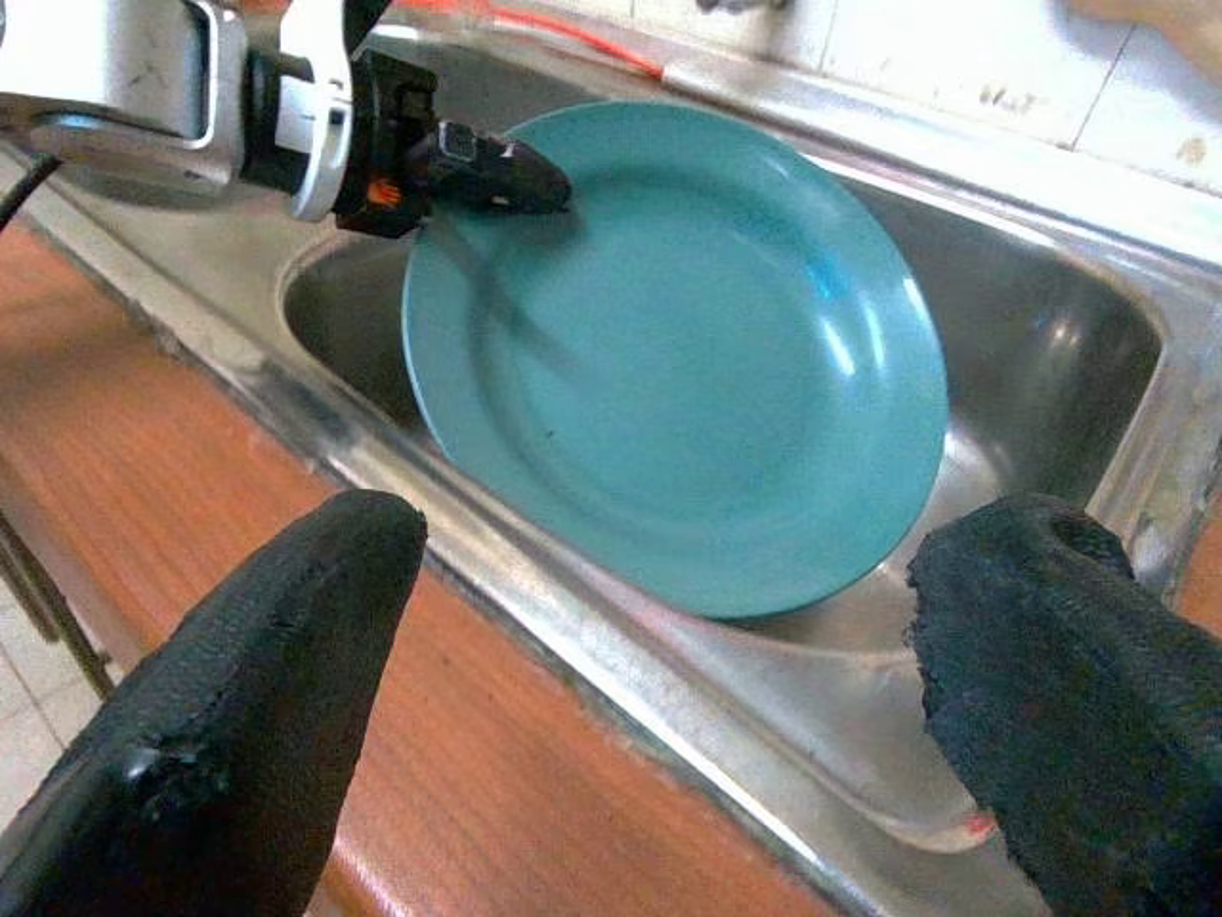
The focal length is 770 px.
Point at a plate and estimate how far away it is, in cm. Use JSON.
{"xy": [684, 367], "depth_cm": 31.9}
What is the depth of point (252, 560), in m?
0.078
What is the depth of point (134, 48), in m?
0.223
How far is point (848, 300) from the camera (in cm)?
34.0
